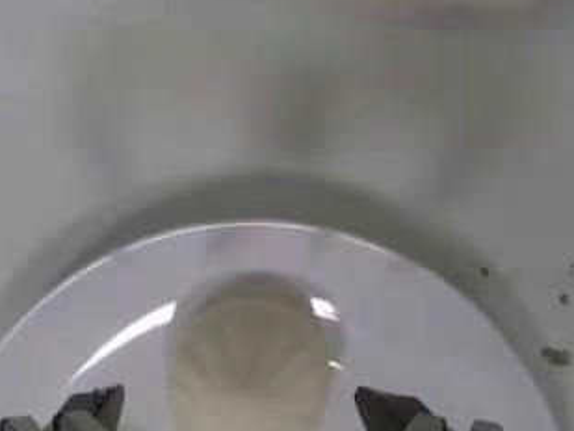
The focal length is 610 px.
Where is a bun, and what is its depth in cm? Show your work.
Position in the image: (253, 357)
Opposite edges: (166, 362), (339, 362)
Size in the image = 339 - 166 = 173 px
Real size: about 8.8 cm
Distance = focal length * real size / size in the image = 610 * 8.8 / 173 = 31.0 cm
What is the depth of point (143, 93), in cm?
31.5
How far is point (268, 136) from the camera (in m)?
0.315
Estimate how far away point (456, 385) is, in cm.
30.8
